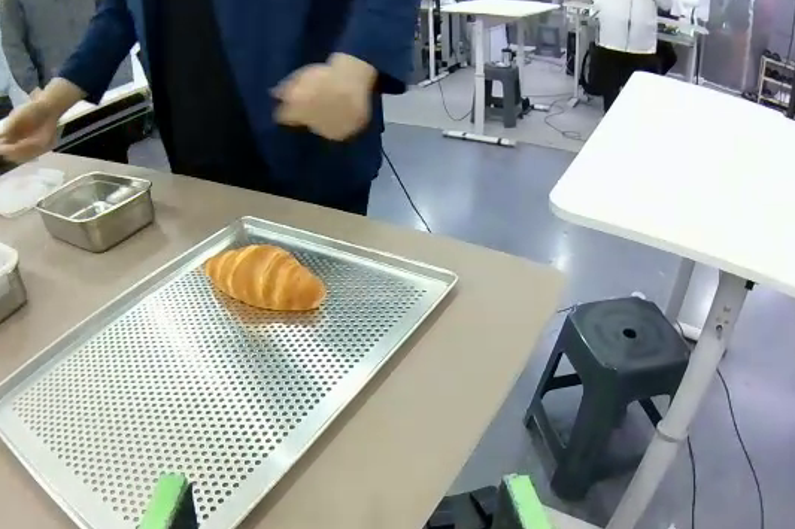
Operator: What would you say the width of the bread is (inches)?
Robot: 2.4
